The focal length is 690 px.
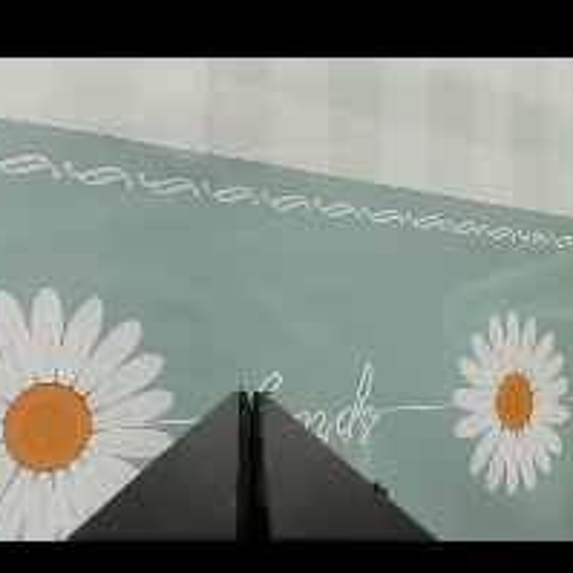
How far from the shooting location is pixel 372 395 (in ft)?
1.32

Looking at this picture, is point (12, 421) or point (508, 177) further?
point (508, 177)

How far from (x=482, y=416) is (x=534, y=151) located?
7.54 inches

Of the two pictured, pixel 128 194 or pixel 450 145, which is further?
pixel 450 145

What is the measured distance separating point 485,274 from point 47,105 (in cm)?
29.5

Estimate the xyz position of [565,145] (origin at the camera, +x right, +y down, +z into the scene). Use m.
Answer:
(0.205, -0.104, 0.520)

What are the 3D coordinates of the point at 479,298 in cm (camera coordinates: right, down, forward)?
(12.7, 0.8, 46.1)

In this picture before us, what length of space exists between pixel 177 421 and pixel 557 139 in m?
0.35

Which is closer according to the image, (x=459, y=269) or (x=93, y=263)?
(x=93, y=263)

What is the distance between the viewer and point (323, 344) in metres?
0.39

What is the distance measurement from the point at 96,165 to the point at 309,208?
12.2 cm

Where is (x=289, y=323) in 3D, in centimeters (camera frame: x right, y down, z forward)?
(0.2, 2.0, 37.3)

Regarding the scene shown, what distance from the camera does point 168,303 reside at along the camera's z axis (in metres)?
0.33

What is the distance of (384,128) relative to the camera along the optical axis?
42.1 cm

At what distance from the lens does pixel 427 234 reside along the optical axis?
43.7 cm

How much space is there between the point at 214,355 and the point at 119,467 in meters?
0.07

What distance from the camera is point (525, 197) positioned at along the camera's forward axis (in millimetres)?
492

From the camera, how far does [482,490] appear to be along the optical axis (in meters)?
0.45

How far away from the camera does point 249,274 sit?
1.181 feet

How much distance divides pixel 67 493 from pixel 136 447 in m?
0.04

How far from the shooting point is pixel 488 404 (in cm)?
46.1
